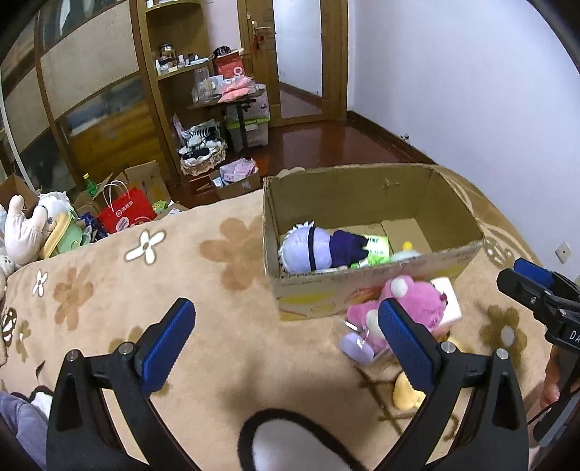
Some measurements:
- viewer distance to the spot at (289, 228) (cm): 34
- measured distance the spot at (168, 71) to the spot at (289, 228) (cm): 114
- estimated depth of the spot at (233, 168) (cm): 115
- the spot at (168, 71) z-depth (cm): 79
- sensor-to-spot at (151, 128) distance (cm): 100
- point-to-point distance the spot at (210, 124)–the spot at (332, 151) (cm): 87
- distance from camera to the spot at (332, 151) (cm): 151
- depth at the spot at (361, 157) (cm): 145
